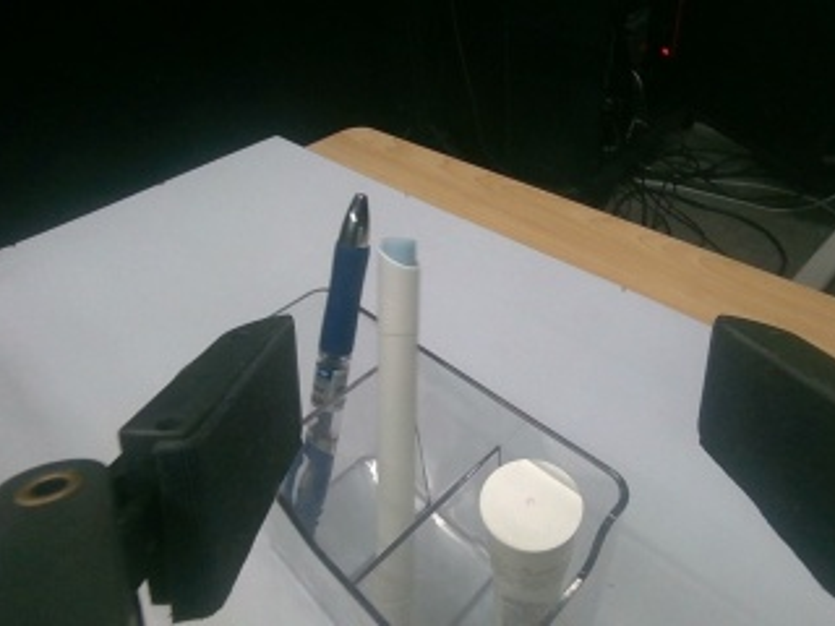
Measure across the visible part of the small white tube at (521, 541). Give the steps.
Real size ≈ 2.3 cm
Edge pixels: (488, 547), (576, 534)
Size in pixels = √((576 - 488)² + (547 - 534)²) = 89 px
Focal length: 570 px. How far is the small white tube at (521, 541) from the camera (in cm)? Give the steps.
Depth = focal length × real size / size in pixels = 570 × 2.3 / 89 = 14.7 cm
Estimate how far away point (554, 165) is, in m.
1.63
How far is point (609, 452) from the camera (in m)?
0.26
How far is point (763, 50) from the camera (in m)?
1.53
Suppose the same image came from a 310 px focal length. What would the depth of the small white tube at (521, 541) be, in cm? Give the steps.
Depth = focal length × real size / size in pixels = 310 × 2.3 / 89 = 8.0 cm
